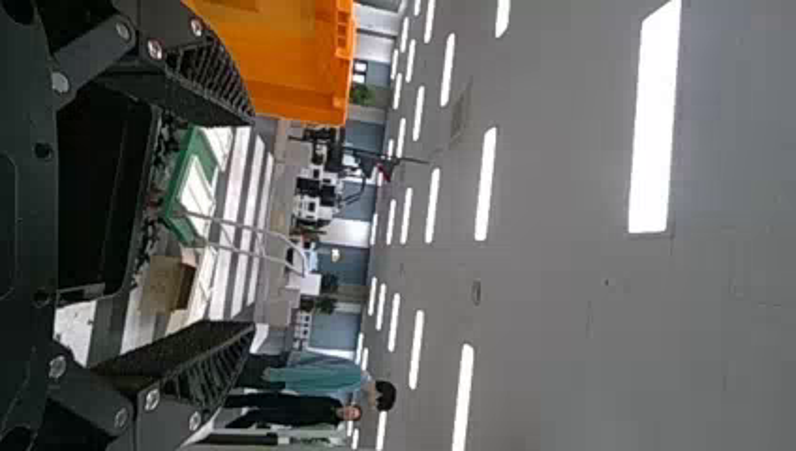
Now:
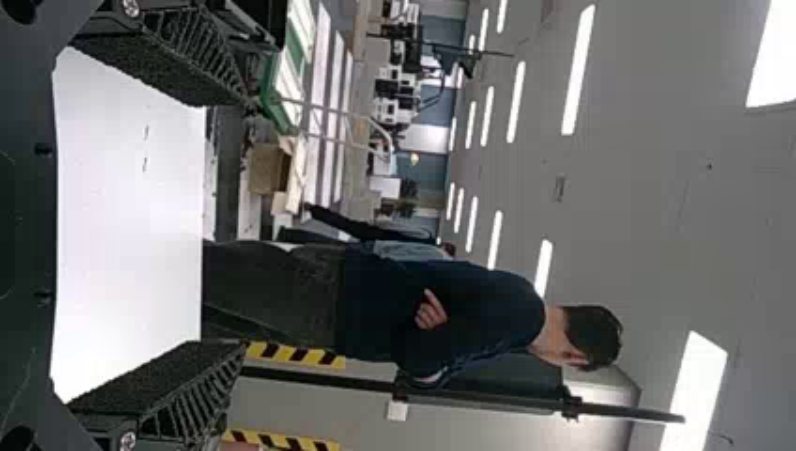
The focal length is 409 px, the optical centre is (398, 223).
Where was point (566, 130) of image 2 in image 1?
[479, 236]
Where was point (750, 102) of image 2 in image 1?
[631, 228]
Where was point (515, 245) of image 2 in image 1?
[436, 347]
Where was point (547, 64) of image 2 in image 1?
[458, 174]
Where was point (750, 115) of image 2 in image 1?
[631, 240]
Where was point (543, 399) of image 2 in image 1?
out of view
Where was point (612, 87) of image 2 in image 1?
[517, 201]
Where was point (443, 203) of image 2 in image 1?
[366, 298]
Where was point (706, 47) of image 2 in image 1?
[591, 176]
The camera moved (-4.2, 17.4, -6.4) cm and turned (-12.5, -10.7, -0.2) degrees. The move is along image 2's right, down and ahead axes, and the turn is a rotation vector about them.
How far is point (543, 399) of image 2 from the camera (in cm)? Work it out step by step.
Same point in image 1: out of view, so can't triangulate
Estimated depth ≈ 182.7 cm
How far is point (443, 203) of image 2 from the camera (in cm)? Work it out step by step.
Same point in image 1: (366, 298)
Lens distortion: small
With the camera's turn undone = (366, 298) rotated by (12.5, 10.7, 0.2) degrees = (443, 208)
Disparity in y = 208 − 203 = 5 px, too small to triangulate
Estimated depth ≈ 1009.1 cm
